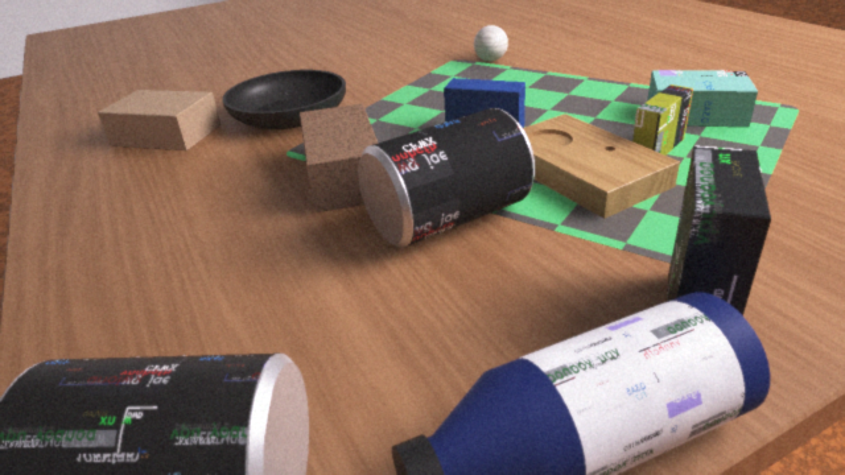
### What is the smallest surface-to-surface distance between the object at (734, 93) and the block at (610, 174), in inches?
3

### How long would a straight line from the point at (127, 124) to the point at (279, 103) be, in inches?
6

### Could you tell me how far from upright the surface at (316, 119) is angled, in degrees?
90

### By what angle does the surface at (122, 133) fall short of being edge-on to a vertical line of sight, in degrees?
0

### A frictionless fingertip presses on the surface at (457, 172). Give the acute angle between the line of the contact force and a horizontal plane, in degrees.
32

